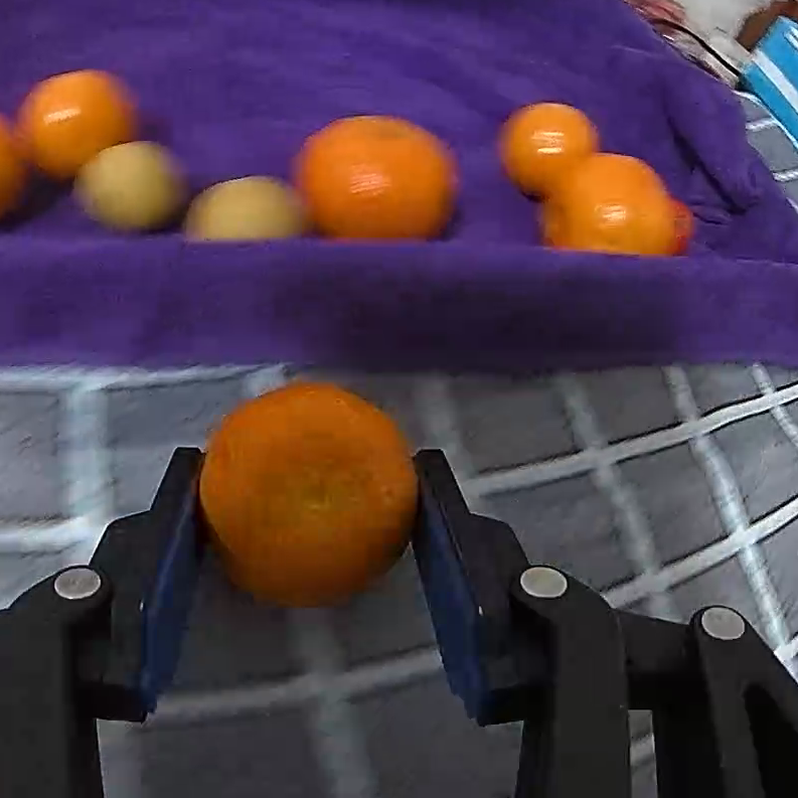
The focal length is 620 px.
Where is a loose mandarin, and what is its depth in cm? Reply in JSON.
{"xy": [307, 496], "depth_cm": 9.6}
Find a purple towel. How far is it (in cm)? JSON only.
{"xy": [277, 33], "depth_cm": 24.4}
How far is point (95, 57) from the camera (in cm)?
21.3
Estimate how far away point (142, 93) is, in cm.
20.4
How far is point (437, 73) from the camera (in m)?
0.242
